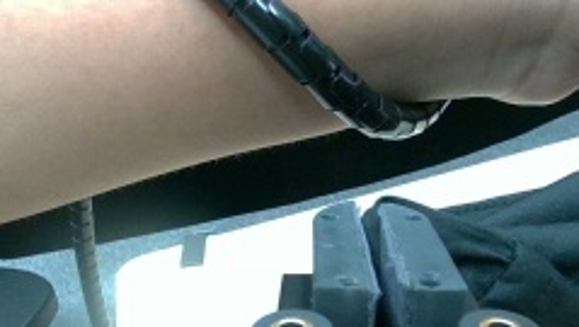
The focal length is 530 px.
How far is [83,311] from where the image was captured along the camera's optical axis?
128.1cm

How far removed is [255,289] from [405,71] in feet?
0.924

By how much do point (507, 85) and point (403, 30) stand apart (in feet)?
0.139

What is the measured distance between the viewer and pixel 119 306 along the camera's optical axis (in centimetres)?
40.1

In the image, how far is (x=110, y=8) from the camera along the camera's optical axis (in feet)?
0.478

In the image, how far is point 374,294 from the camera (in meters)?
0.080

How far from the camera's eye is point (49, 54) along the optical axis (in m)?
0.147

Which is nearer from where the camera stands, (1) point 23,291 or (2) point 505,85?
(2) point 505,85

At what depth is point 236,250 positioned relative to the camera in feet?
1.456

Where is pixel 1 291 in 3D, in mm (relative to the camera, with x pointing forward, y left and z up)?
(344, 186, -83)

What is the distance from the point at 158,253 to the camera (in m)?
0.455

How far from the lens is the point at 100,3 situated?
14.6 centimetres

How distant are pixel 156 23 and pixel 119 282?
32.5cm

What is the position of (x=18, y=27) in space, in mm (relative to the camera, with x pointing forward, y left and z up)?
(146, 71, 35)

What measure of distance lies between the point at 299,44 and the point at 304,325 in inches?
3.27

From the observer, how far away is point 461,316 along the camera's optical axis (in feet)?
0.250

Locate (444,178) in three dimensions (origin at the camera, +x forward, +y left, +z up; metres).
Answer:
(0.507, -0.152, -0.014)

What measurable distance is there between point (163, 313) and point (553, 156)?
40.2 cm
